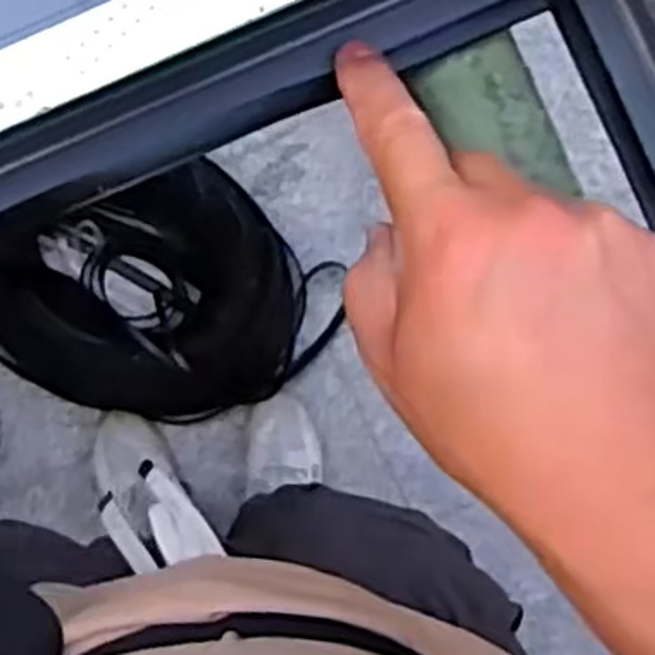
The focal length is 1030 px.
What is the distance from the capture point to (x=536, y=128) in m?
0.42

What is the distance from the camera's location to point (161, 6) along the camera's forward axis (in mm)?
329

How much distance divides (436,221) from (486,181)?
2.6 cm

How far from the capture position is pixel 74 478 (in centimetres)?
144.3

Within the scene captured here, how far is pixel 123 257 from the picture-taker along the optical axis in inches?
55.64

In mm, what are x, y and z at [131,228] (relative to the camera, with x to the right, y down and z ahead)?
(-272, -138, 1403)

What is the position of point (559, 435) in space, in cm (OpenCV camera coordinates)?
(7.0, 3.3, 34.3)

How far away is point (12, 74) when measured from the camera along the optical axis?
32.5cm

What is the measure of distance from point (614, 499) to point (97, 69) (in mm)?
210

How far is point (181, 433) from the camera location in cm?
144.6

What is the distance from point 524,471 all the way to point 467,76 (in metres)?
0.16

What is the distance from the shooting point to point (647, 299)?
1.154 ft

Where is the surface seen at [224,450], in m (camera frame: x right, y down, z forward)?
(-0.147, 0.169, 1.450)

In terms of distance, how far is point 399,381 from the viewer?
1.183 feet

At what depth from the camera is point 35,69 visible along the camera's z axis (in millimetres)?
326
